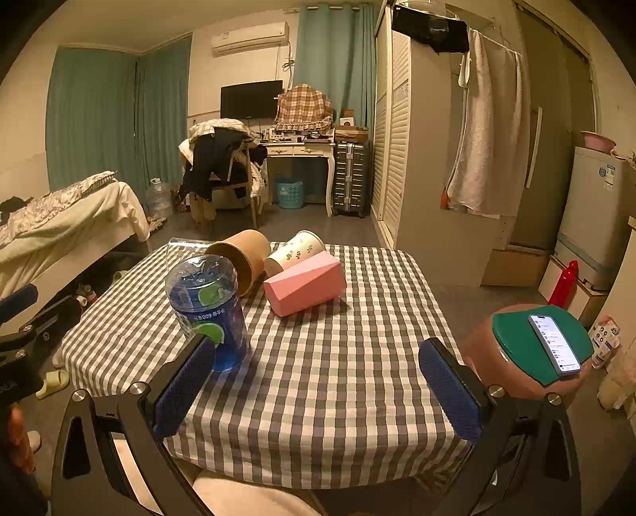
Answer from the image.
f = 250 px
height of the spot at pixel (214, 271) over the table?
10.6 cm
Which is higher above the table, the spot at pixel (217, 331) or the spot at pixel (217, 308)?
The spot at pixel (217, 308)
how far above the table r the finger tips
11.6 cm
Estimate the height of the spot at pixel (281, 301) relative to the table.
3.3 cm
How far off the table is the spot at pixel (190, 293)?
9.8 cm
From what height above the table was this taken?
21.1 cm
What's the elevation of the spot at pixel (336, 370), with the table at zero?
0.0 cm
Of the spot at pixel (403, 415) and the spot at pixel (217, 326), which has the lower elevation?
The spot at pixel (403, 415)
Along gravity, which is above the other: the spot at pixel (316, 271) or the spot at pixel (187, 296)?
The spot at pixel (187, 296)
